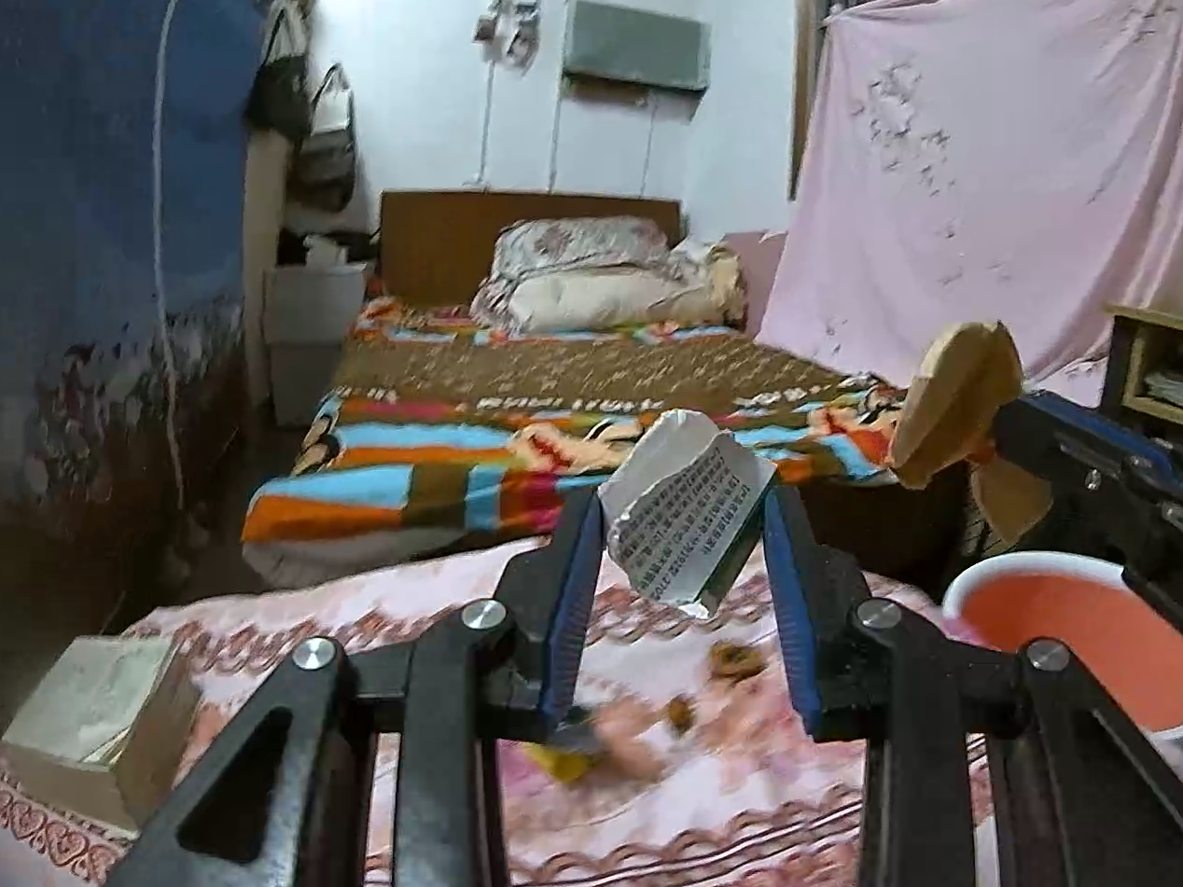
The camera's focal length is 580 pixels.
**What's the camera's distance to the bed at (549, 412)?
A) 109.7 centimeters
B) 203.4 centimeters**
A)

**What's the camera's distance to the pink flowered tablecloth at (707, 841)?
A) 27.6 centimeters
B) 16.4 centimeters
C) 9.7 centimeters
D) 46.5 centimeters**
B)

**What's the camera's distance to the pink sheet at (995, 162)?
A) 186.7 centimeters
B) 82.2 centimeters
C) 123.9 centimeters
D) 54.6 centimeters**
C)

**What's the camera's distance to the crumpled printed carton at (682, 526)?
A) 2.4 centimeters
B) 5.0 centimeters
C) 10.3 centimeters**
C)

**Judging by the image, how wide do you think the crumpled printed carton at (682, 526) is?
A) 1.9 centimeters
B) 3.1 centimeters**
B)

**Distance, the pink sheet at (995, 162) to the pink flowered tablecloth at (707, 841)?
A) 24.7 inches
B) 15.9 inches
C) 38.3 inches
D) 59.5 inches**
D)

